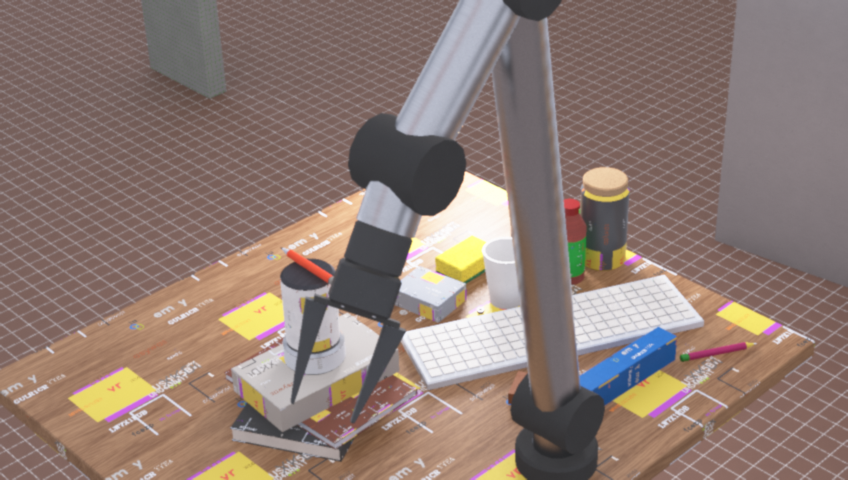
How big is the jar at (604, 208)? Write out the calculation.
Physical span ≈ 16.3 cm
Endpoints: (604, 167), (604, 270)
Apparent span = 270 - 167 = 103 px
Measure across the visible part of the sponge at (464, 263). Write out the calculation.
Physical span ≈ 6.2 cm
Endpoints: (454, 246), (474, 278)
Apparent span = √((474 - 454)² + (278 - 246)²) = 38 px
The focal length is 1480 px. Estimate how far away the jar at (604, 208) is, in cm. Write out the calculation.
Distance = focal length × physical span / apparent span = 1480 × 16.3 / 103 = 234.2 cm
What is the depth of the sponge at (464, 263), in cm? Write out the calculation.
Distance = focal length × physical span / apparent span = 1480 × 6.2 / 38 = 241.5 cm
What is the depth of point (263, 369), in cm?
202.3
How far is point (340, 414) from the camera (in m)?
1.999
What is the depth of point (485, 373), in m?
2.107
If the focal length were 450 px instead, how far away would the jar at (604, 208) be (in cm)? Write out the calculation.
Distance = focal length × physical span / apparent span = 450 × 16.3 / 103 = 71.2 cm
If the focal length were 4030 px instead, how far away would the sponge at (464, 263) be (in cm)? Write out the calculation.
Distance = focal length × physical span / apparent span = 4030 × 6.2 / 38 = 657.5 cm
